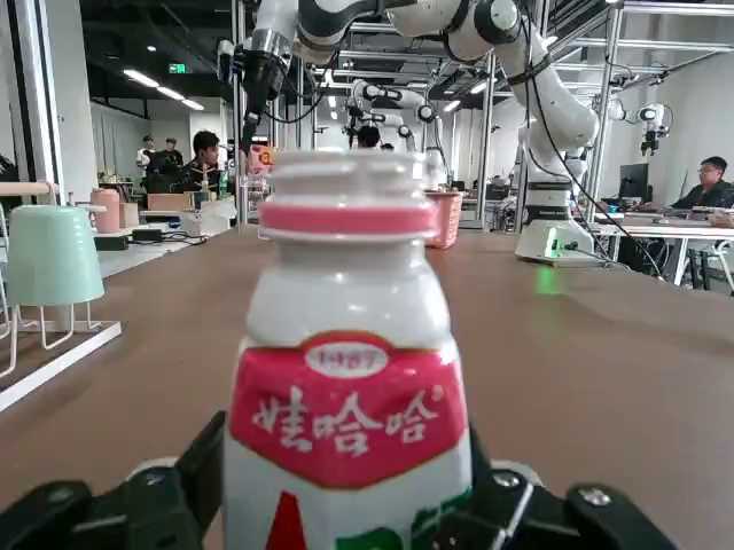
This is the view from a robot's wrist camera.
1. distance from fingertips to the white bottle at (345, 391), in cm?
about 7.9 cm
